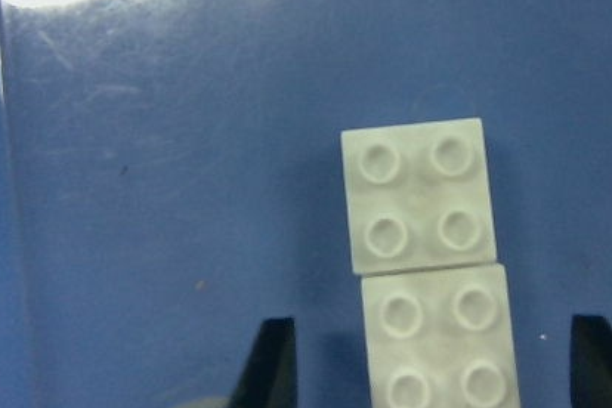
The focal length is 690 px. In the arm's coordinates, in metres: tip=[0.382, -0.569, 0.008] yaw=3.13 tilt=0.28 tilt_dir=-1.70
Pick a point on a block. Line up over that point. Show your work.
Block: at (439, 333)
Going straight down, the gripper lands at: (432, 351)
Error right in the picture ≈ 0.001 m
Error up in the picture ≈ 0.006 m
Picture right, in the arm's axes = (cos(yaw), sin(yaw)) = (cos(3.13), sin(3.13)) = (-1.000, 0.012)
Picture up, in the arm's axes = (-sin(yaw), cos(yaw)) = (-0.012, -1.000)
Move = error right × picture right + error up × picture up = 0.001 × (-1.000, 0.012) + 0.006 × (-0.012, -1.000) = (-0.001, -0.006) m
New position = tip + move = (0.382, -0.569) + (-0.001, -0.006) = (0.381, -0.575) m
Length of the move = √((-0.001)² + (-0.006)²) = 0.006 m
Lined up before the move (within 0.02 m)? 0.006 < 0.02, so yes
